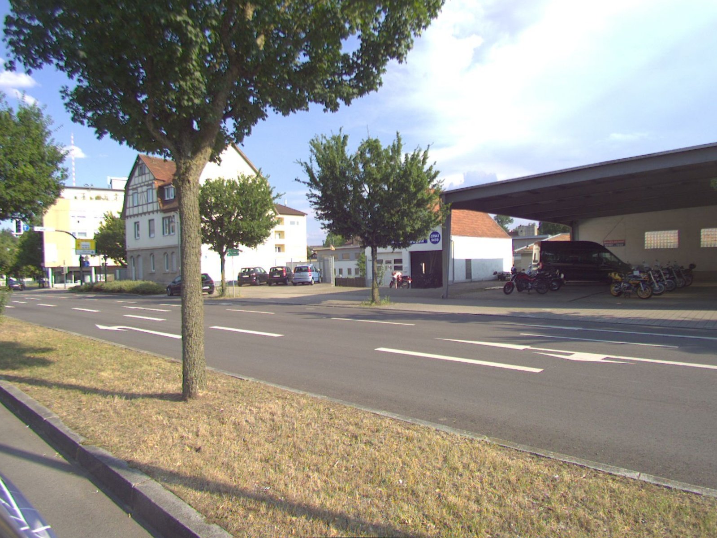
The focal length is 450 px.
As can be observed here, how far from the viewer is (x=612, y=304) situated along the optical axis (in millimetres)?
15975

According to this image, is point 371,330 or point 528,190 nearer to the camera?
point 371,330

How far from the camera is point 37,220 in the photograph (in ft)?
40.0

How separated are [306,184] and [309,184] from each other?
12 cm

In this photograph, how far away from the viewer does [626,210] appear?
29.7m

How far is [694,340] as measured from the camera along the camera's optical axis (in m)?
8.92

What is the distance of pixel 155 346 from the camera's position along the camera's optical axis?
9.17m

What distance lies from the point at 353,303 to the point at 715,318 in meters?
13.0

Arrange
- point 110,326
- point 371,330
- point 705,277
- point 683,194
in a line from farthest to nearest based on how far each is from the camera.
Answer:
point 705,277, point 683,194, point 110,326, point 371,330

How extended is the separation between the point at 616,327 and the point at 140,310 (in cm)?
1803

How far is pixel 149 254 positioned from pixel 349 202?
27.7 meters

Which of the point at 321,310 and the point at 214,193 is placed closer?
the point at 321,310

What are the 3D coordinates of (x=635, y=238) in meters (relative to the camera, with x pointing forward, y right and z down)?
(32.77, 20.30, -2.14)

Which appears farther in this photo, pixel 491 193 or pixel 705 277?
pixel 705 277

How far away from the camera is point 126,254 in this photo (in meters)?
49.3

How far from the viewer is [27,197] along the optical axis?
11.0 meters

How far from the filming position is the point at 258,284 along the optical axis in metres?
36.5

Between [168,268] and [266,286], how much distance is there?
27.6ft

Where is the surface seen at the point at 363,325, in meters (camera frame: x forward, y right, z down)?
(12.63, 0.13, 1.54)

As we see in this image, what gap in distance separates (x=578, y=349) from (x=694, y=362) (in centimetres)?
179

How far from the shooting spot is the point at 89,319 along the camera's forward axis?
51.9 ft

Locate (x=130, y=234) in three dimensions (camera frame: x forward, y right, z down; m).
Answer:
(42.49, -21.69, -3.14)

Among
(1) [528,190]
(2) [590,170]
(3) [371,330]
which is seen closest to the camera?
(3) [371,330]
